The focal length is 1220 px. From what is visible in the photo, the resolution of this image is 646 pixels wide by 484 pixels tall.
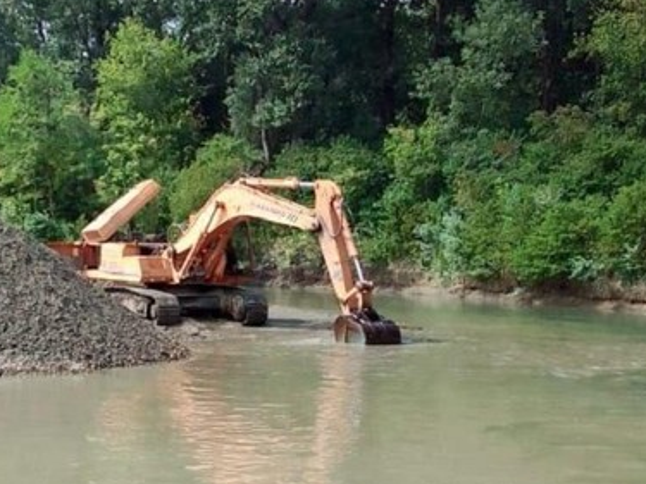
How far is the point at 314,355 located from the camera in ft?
60.7

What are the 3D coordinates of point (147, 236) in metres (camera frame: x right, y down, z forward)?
(-3.50, -0.10, 24.32)

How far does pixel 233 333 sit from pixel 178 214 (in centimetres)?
1673

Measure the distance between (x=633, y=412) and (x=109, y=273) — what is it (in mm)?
11443

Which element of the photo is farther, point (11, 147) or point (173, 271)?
point (11, 147)

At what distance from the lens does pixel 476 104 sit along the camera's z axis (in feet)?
123

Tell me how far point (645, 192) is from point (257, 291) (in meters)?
12.2

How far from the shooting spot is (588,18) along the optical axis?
130ft

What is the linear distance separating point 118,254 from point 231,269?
7.19ft

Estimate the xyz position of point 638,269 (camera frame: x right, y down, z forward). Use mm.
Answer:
(7715, 677, 29818)

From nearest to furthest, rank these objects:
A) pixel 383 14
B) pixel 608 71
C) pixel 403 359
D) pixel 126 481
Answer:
pixel 126 481, pixel 403 359, pixel 608 71, pixel 383 14

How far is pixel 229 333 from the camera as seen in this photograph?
2127 centimetres

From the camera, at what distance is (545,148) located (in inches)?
1385

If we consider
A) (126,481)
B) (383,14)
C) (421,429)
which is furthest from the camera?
(383,14)

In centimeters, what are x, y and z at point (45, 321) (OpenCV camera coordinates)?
(-386, 110, 1693)

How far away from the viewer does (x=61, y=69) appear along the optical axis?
4424cm

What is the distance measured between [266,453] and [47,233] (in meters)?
28.8

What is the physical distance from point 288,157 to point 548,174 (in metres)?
8.96

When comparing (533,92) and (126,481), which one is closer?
(126,481)

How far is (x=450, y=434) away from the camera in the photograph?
41.3 feet

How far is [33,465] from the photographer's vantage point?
10.8 meters

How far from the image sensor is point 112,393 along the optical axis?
1480 cm

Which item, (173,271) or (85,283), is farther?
(173,271)
